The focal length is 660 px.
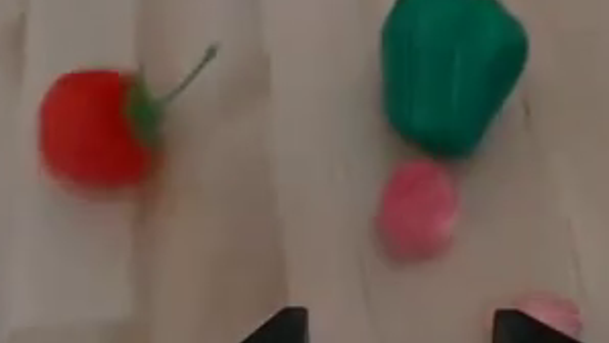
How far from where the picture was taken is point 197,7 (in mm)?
276

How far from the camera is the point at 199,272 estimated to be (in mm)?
221

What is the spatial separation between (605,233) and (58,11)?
22.7 cm

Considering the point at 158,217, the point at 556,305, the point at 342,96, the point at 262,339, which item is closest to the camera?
the point at 262,339

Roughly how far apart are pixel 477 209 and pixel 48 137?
0.478 ft

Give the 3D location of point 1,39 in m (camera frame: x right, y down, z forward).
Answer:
(-0.119, -0.051, 0.271)

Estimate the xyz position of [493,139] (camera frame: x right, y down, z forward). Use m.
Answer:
(0.069, -0.011, 0.241)

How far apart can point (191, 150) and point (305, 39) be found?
0.212 ft

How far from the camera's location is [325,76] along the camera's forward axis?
25.7 cm

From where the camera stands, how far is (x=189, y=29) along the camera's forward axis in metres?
0.271

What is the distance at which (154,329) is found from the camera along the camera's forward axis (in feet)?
0.697

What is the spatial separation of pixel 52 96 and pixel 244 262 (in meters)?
0.083

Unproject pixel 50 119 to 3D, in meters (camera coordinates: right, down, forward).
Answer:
(-0.082, -0.016, 0.221)

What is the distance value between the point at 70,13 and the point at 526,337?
0.793 ft

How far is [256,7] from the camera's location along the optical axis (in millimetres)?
275

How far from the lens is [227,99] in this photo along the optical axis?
0.831 feet

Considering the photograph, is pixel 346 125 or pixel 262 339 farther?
pixel 346 125

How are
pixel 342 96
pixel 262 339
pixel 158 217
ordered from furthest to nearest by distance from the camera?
pixel 342 96 → pixel 158 217 → pixel 262 339

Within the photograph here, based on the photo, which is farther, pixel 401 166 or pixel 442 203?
pixel 401 166

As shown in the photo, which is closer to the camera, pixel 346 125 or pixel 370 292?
pixel 370 292

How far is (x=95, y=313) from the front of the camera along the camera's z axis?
0.709ft

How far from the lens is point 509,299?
212mm

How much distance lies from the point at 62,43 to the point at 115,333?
0.399 feet
